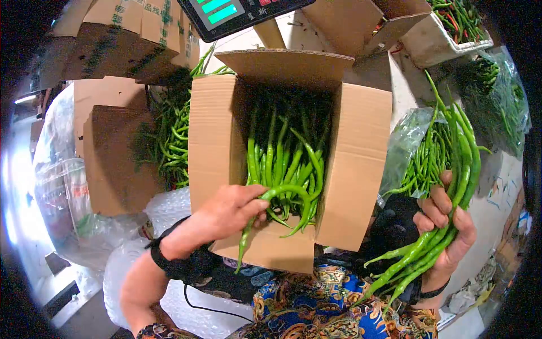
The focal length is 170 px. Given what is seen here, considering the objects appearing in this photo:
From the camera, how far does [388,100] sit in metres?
0.208

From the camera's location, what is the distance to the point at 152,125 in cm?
51.4

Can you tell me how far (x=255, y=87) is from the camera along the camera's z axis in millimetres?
343

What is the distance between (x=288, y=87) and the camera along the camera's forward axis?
0.338m

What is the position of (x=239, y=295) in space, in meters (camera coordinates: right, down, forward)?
(-0.078, 0.298, 0.336)

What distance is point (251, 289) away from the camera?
34.5cm

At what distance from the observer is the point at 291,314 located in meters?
0.222

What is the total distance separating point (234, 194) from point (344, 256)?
1.070 feet

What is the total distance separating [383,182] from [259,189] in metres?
0.375

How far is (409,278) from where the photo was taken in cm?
13.4

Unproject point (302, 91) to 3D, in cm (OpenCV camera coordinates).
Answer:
(6.4, -17.0, 33.3)

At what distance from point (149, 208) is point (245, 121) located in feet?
1.648

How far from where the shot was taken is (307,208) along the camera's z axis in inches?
12.72

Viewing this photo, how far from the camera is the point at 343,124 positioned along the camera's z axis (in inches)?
9.51

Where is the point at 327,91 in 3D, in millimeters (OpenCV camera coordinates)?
(118, -172, 328)

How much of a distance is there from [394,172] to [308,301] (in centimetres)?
40.4
